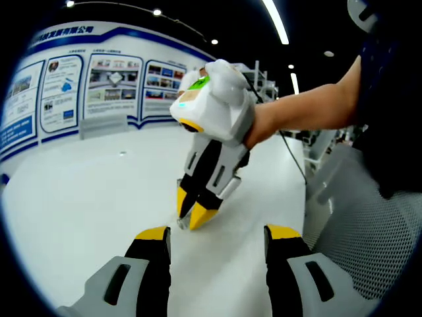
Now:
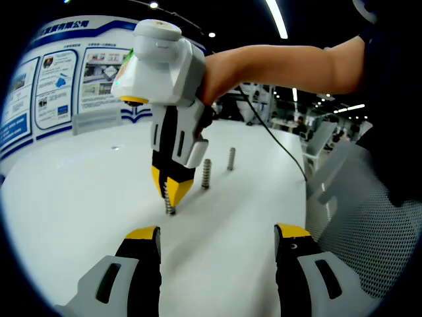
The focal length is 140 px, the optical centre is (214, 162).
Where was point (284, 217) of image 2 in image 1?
[284, 216]
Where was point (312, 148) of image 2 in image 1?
[315, 152]
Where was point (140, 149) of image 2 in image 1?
[150, 157]
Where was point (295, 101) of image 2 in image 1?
hidden
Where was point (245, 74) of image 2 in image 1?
moved
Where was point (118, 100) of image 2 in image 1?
[123, 106]
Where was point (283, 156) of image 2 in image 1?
[285, 161]
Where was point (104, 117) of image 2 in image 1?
[111, 123]
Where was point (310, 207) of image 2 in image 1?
[309, 208]
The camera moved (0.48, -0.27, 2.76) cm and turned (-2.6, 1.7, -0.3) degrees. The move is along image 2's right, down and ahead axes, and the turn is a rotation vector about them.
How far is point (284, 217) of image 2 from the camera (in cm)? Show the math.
In image 1: (284, 216)
Lens distortion: too large to triangulate
Depth ≈ 20.5 cm
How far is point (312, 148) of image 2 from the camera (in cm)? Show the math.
In image 1: (315, 152)
Lens distortion: too large to triangulate
Depth ≈ 103.3 cm
